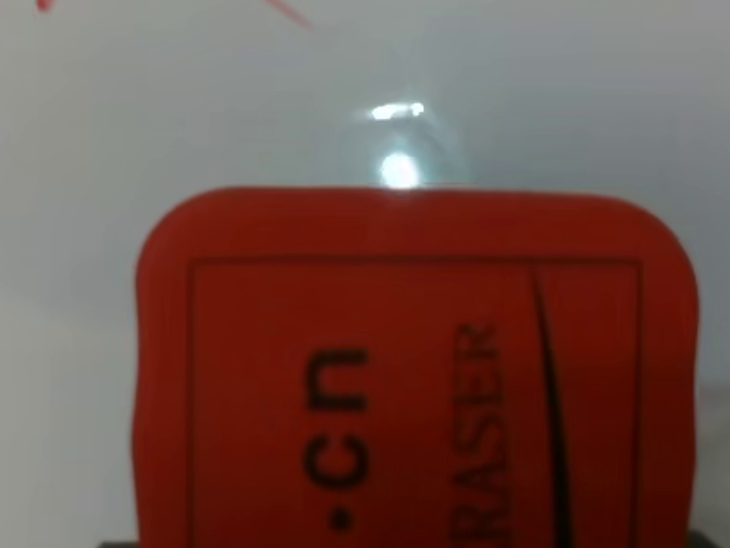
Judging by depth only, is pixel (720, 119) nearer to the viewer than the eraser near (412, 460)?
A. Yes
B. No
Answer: B
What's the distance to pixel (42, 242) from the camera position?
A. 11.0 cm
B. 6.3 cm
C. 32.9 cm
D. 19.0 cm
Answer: D
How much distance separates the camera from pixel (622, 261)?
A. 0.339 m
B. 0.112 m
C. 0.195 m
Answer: B
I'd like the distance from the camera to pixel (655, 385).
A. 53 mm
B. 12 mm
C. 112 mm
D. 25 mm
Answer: C
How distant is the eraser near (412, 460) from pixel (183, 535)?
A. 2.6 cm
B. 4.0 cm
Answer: A
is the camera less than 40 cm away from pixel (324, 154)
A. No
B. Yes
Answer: B
